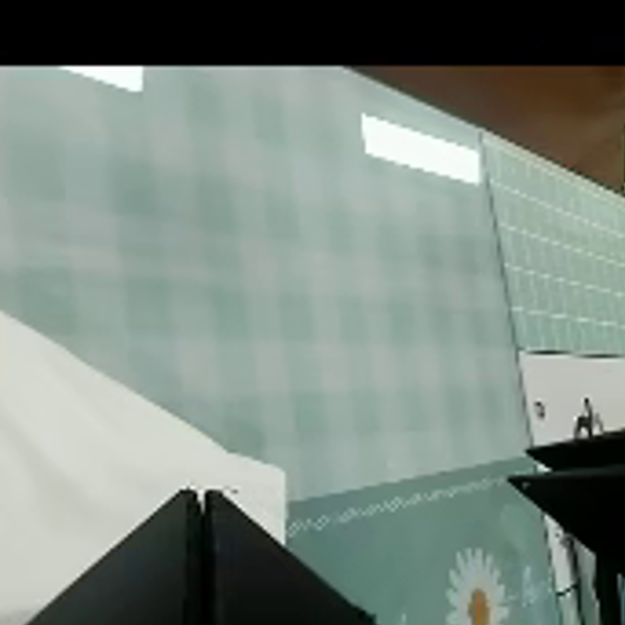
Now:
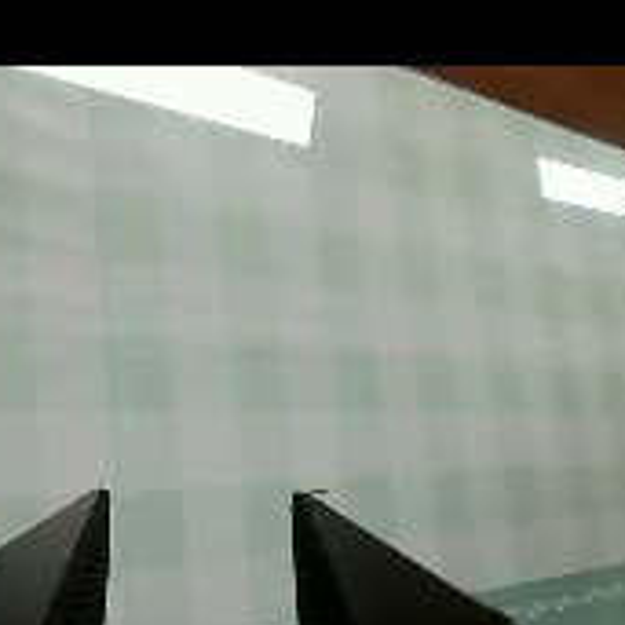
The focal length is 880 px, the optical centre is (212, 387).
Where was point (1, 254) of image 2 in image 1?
out of view
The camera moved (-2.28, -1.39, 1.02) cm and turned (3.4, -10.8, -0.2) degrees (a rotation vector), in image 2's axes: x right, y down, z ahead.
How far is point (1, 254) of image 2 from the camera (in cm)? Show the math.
In image 1: out of view, so can't triangulate
Depth ≈ 41.0 cm
